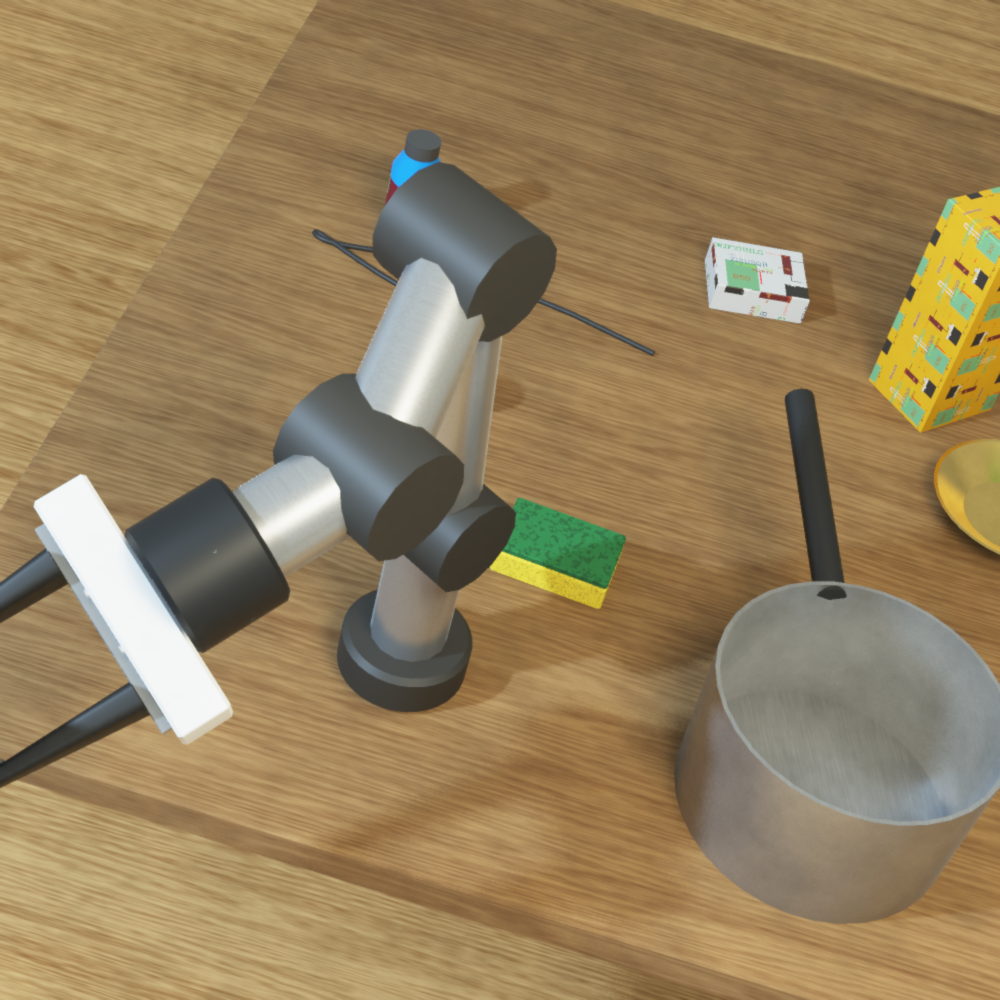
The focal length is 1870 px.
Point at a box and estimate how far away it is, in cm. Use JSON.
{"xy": [756, 280], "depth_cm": 165.8}
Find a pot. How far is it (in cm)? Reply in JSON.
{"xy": [837, 734], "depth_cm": 133.0}
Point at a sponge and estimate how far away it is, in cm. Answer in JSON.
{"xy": [560, 553], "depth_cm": 136.9}
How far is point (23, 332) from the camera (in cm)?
278.9
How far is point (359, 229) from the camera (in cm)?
164.4
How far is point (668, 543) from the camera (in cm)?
144.0
